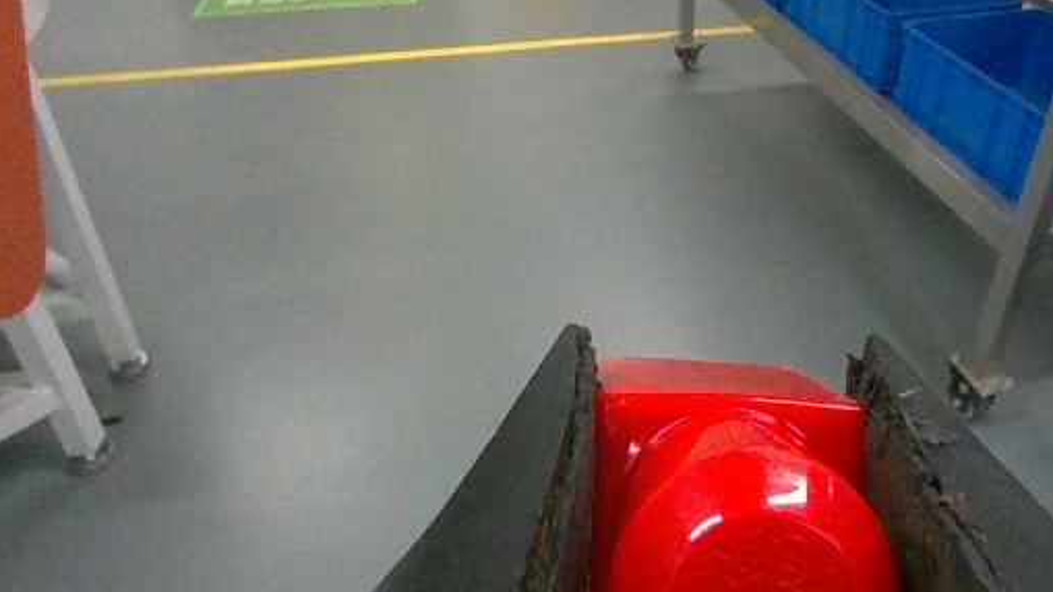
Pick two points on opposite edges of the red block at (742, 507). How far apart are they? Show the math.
Actual span ~ 2.4 cm
Opposite edges: (594, 507), (869, 507)
Span in the image = 869 - 594 = 275 px
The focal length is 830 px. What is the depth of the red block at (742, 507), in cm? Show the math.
Depth = focal length * actual span / span in the image = 830 * 2.4 / 275 = 7.2 cm
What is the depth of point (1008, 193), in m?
1.308
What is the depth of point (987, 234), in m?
1.305
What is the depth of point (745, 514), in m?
0.068
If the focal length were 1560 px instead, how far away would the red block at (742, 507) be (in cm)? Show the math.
Depth = focal length * actual span / span in the image = 1560 * 2.4 / 275 = 13.6 cm
